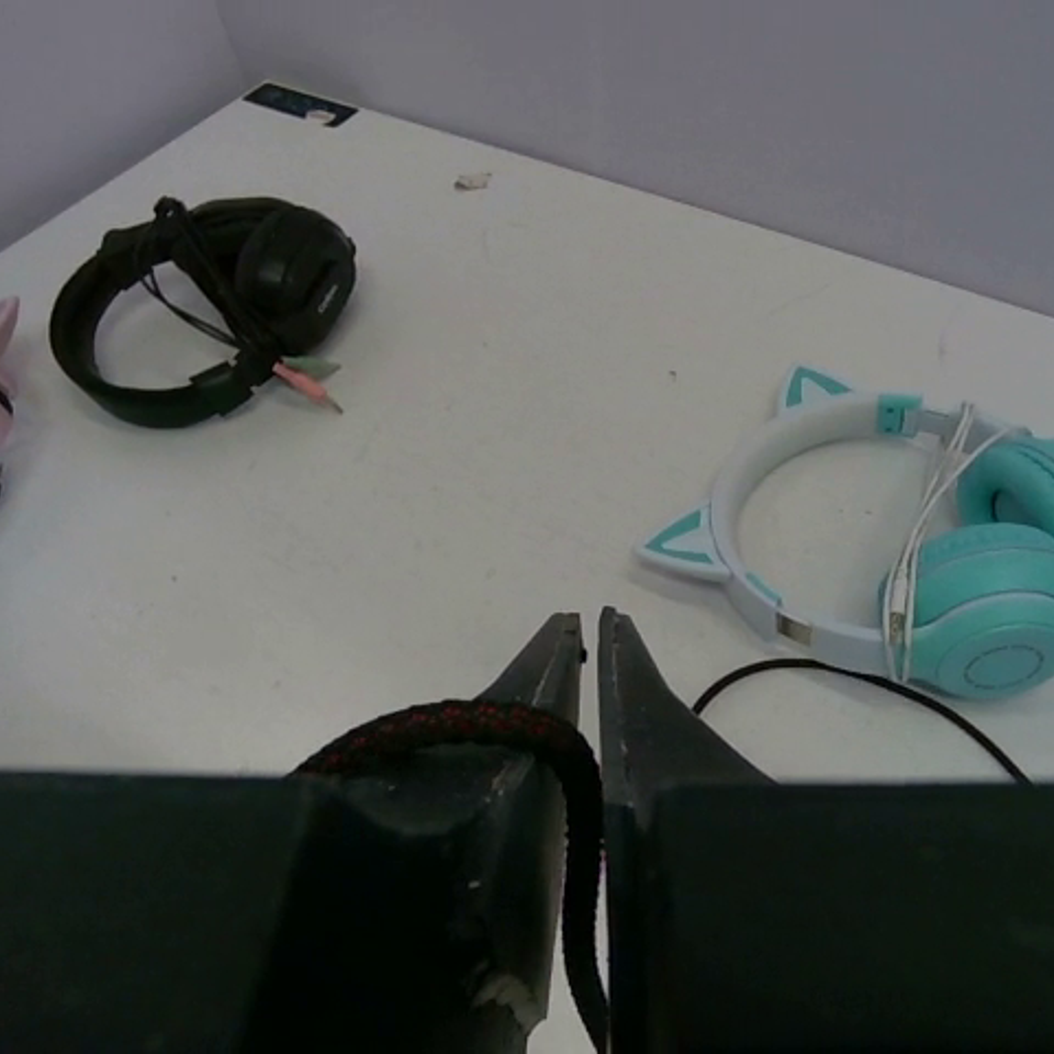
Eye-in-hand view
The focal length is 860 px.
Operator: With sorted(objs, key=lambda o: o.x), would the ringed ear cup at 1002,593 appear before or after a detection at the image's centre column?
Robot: After.
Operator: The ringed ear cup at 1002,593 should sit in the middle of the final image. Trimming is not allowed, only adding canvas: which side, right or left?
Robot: Right.
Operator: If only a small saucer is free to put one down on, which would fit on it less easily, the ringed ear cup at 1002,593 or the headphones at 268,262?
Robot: The headphones.
